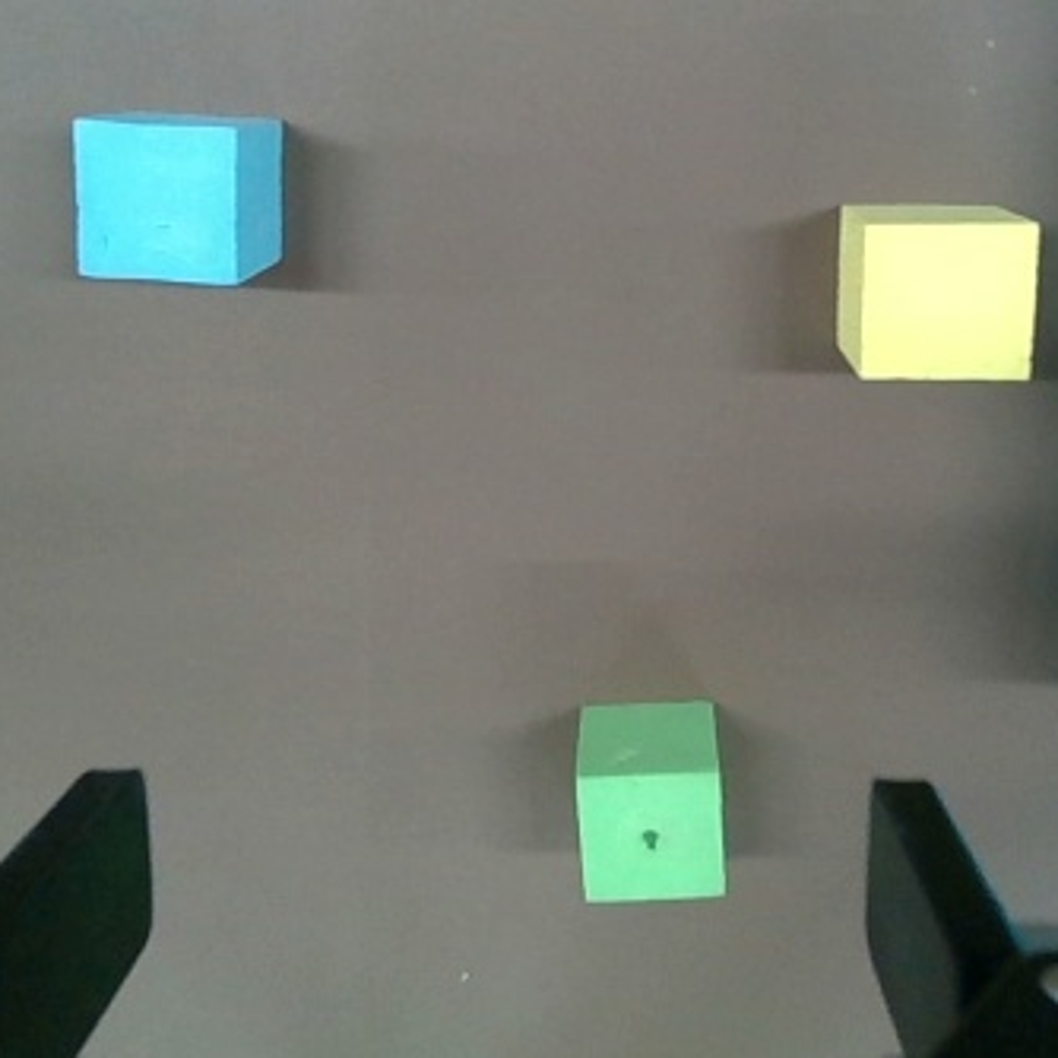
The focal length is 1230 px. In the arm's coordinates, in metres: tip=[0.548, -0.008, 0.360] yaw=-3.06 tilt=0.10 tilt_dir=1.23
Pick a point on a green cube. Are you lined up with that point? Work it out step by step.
Green cube: pixel (650, 812)
Spot straight below the gripper: (601, 321)
Error right in the image ≈ 0.020 m
Error up in the image ≈ -0.196 m
Image right, in the arm's axes = (cos(yaw), sin(yaw)) = (cos(-3.06), sin(-3.06)) = (-0.997, -0.082)
Image up, in the arm's axes = (-sin(yaw), cos(yaw)) = (0.082, -0.997)
Move = error right × image right + error up × image up = 0.020 × (-0.997, -0.082) + (-0.196) × (0.082, -0.997) = (-0.036, 0.194) m
New position = tip + move = (0.548, -0.008) + (-0.036, 0.194) = (0.512, 0.186) m
Length of the move = √((-0.036)² + 0.194²) = 0.197 m
Lined up (within 0.02 m)? 0.197 ≥ 0.02, so no
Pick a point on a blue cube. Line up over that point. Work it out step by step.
Blue cube: pixel (182, 194)
Spot straight below the gripper: (601, 321)
Error right in the image ≈ -0.154 m
Error up in the image ≈ 0.060 m
Image right, in the arm's axes = (cos(yaw), sin(yaw)) = (cos(-3.06), sin(-3.06)) = (-0.997, -0.082)
Image up, in the arm's axes = (-sin(yaw), cos(yaw)) = (0.082, -0.997)
Move = error right × image right + error up × image up = -0.154 × (-0.997, -0.082) + 0.060 × (0.082, -0.997) = (0.158, -0.047) m
New position = tip + move = (0.548, -0.008) + (0.158, -0.047) = (0.706, -0.055) m
Length of the move = √(0.158² + (-0.047)²) = 0.165 m
Lined up before moving (within 0.02 m)? 0.165 ≥ 0.02, so no
